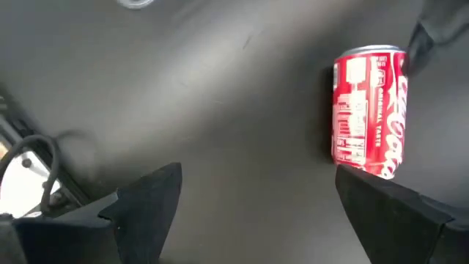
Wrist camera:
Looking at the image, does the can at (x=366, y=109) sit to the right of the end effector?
yes

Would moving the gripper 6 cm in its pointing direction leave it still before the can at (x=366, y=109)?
yes

